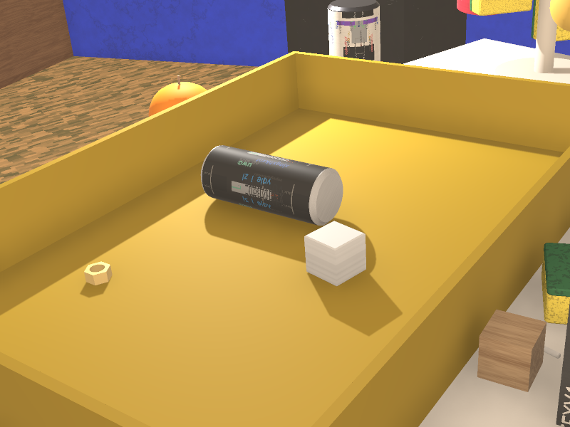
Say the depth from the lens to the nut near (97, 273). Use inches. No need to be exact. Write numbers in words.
twenty-five inches
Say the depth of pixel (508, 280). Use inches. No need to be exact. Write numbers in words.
twenty-two inches
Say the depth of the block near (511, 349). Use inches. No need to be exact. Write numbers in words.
nineteen inches
